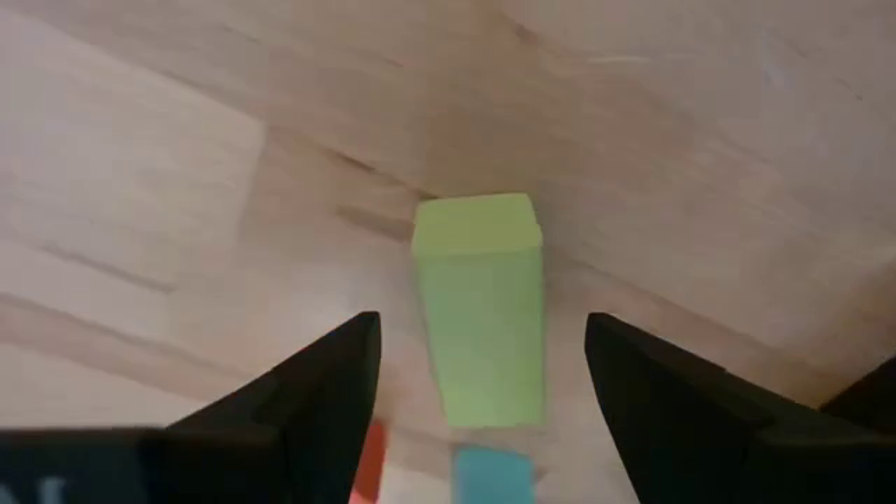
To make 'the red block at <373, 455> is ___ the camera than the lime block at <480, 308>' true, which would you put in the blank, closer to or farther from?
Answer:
Farther from.
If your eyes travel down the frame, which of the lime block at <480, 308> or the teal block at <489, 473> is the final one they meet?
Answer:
The teal block.
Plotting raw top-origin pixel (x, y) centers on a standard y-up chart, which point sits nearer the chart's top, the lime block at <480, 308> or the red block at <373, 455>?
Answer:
The red block.
